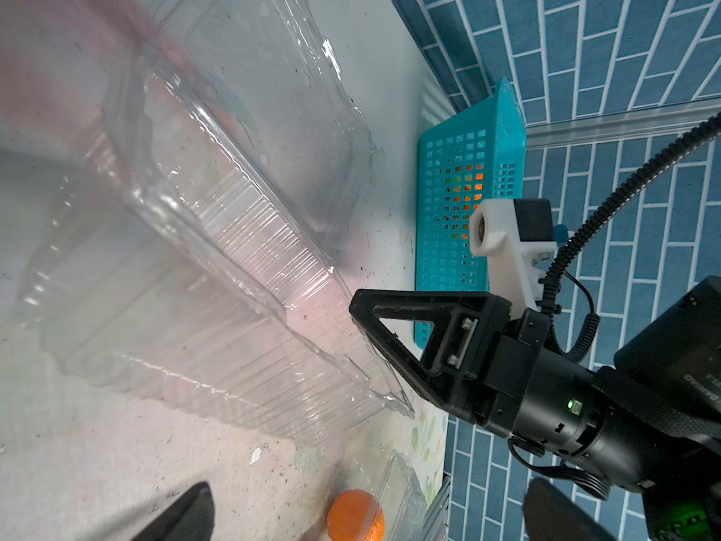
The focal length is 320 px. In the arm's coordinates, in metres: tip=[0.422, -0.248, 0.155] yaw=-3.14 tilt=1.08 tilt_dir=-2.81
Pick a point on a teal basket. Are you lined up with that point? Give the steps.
Teal basket: pixel (472, 148)
Going straight down, the gripper lands at: (133, 383)
Gap right in the image ~ 0.334 m
Gap up in the image ~ 0.167 m
Image right, in the arm's axes = (cos(yaw), sin(yaw)) = (cos(-3.14), sin(-3.14)) = (-1.000, -0.002)
Image up, in the arm's axes = (-sin(yaw), cos(yaw)) = (0.002, -1.000)
Move = gap right * image right + gap up * image up = 0.334 * (-1.000, -0.002) + 0.167 * (0.002, -1.000) = (-0.334, -0.168) m
Target = tip + move = (0.422, -0.248) + (-0.334, -0.168) = (0.088, -0.416) m
Distance to move = sqrt((-0.334)**2 + (-0.168)**2) = 0.374 m
Lined up (within 0.02 m)? 0.374 >= 0.02, so no
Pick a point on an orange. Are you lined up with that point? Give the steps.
Orange: pixel (352, 509)
Going straight down, the gripper lands at: (133, 383)
Gap right in the image ~ 0.157 m
Gap up in the image ~ -0.177 m
Image right, in the arm's axes = (cos(yaw), sin(yaw)) = (cos(-3.14), sin(-3.14)) = (-1.000, -0.002)
Image up, in the arm's axes = (-sin(yaw), cos(yaw)) = (0.002, -1.000)
Move = gap right * image right + gap up * image up = 0.157 * (-1.000, -0.002) + (-0.177) * (0.002, -1.000) = (-0.157, 0.177) m
Target = tip + move = (0.422, -0.248) + (-0.157, 0.177) = (0.265, -0.071) m
Distance to move = sqrt((-0.157)**2 + 0.177**2) = 0.237 m
Lined up (within 0.02 m)? 0.237 >= 0.02, so no
